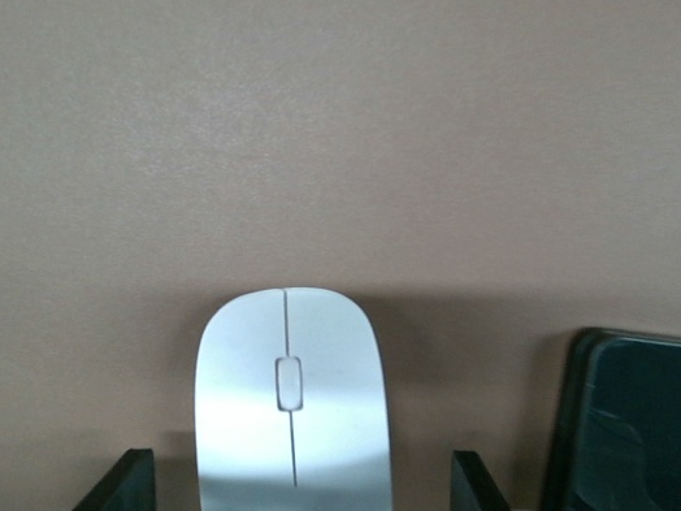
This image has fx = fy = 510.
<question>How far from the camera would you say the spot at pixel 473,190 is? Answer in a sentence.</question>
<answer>The distance between the lens and the spot at pixel 473,190 is 168 millimeters.</answer>
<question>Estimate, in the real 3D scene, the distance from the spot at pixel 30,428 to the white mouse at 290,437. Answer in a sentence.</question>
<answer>The Euclidean distance from the spot at pixel 30,428 to the white mouse at 290,437 measures 92 millimeters.</answer>
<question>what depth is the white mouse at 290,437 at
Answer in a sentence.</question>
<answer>The z-distance from the camera to the white mouse at 290,437 is 147 millimeters.</answer>
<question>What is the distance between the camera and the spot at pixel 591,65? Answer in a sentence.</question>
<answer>From where the picture was taken, the spot at pixel 591,65 is about 167 millimeters away.</answer>
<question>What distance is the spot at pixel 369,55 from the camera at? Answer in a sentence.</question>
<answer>In this image, the depth of the spot at pixel 369,55 is roughly 163 millimeters.</answer>
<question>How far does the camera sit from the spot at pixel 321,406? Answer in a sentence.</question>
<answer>From the lens, the spot at pixel 321,406 is about 148 millimeters away.</answer>
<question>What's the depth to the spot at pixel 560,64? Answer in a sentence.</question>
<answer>The picture puts the spot at pixel 560,64 at a depth of 167 millimeters.</answer>
